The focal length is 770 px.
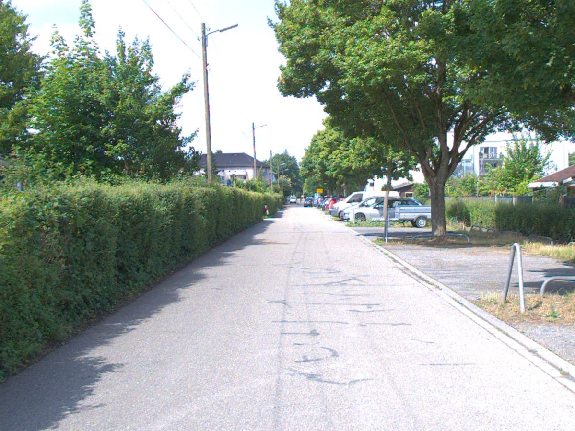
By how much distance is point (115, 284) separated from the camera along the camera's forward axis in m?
10.8

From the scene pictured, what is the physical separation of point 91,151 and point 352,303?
46.1ft

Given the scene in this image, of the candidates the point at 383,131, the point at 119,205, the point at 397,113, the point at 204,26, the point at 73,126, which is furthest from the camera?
the point at 383,131

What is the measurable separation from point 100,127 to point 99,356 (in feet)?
54.2

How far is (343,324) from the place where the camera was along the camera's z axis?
9292mm

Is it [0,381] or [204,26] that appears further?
[204,26]

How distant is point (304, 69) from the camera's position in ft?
74.6

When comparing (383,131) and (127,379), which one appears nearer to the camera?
(127,379)

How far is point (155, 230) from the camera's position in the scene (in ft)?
45.5

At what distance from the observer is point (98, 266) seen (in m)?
10.2

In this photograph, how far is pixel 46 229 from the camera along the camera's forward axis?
8555 millimetres

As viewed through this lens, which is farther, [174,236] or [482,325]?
[174,236]

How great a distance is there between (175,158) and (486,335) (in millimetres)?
15717

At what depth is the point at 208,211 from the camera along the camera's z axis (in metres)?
20.9

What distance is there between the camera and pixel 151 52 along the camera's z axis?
2264 cm

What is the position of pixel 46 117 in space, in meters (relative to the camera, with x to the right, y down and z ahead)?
(-6.51, -2.53, 21.03)

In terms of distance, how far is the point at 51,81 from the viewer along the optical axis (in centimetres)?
2230

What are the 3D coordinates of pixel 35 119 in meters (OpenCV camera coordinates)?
(-6.97, -2.55, 21.60)

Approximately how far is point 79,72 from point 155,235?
9.71m

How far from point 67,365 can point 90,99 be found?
15.8 metres

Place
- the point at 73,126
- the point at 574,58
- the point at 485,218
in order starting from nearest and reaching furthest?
the point at 574,58 < the point at 73,126 < the point at 485,218

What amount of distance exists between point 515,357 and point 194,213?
12155 mm

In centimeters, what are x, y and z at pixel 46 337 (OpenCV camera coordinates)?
(-244, 118, 795)
